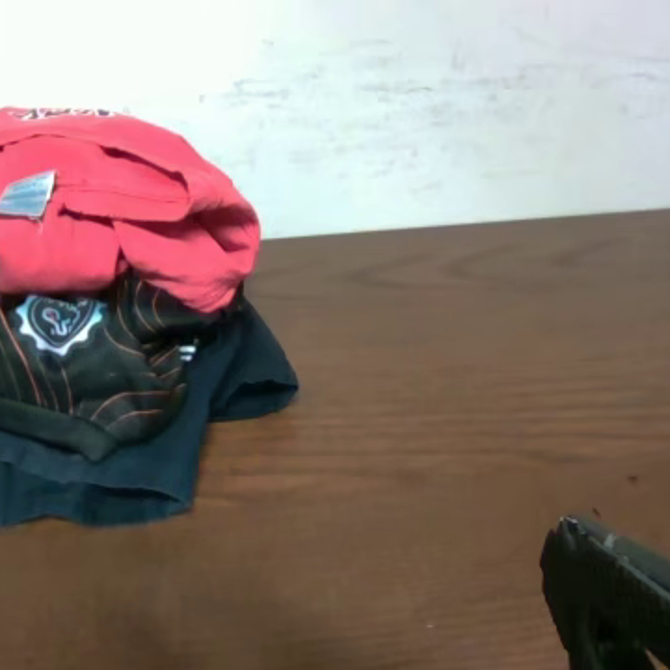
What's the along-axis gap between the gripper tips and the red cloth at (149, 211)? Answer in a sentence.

The approach depth from the fingertips to the red cloth is about 0.262m.

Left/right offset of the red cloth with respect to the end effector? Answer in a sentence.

The lateral shift required before the jaws line up with the red cloth is 0.063m left.

